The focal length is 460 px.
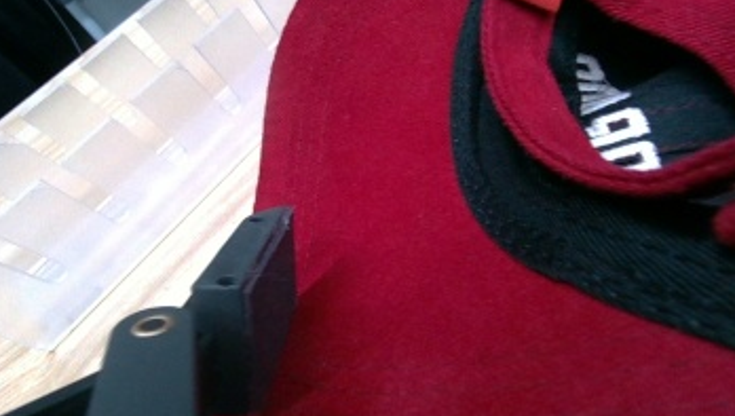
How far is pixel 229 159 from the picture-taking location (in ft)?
0.81

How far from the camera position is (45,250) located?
201 millimetres

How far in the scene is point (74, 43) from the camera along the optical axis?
62.75 inches

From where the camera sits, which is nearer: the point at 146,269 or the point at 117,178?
the point at 117,178

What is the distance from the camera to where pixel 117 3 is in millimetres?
1497

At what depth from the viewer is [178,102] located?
21.5 centimetres

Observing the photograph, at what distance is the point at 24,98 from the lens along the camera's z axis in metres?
1.34

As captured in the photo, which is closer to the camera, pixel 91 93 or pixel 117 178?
pixel 117 178

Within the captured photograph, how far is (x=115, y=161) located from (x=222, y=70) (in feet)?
0.22

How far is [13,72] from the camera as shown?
1248mm

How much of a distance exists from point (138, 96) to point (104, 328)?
0.11 m

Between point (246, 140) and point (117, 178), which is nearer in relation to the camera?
point (117, 178)

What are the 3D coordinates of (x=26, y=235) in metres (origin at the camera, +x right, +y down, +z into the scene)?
(-0.146, 0.012, 0.193)

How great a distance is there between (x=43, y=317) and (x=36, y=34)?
5.477 ft

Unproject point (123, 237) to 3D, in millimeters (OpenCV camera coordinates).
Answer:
(-121, 15, 225)

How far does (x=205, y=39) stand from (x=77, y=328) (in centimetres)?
15.7

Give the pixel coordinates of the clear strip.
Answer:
[77, 174]

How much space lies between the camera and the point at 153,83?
8.01 inches
